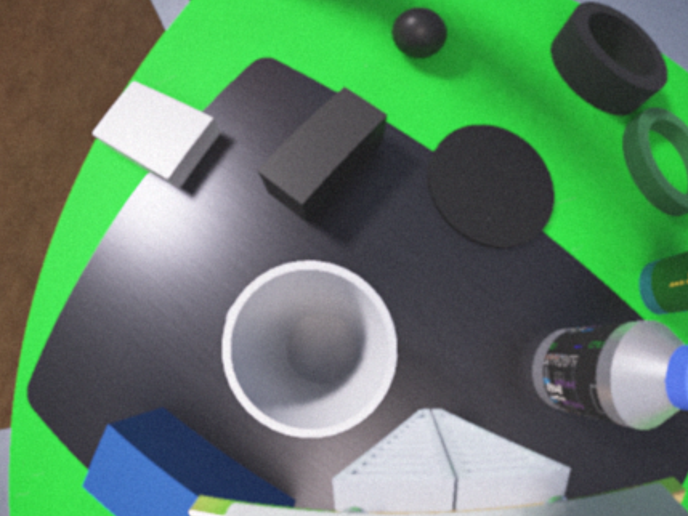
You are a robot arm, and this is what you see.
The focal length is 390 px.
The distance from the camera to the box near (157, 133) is 24.7 centimetres.
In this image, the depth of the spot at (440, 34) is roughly 25.1 centimetres.
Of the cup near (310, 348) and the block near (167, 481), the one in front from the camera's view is the block.
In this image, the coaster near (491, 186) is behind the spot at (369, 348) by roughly 6.5 centimetres.
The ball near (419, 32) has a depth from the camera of 24.8 centimetres.
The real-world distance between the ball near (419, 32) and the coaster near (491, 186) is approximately 12.5 centimetres.
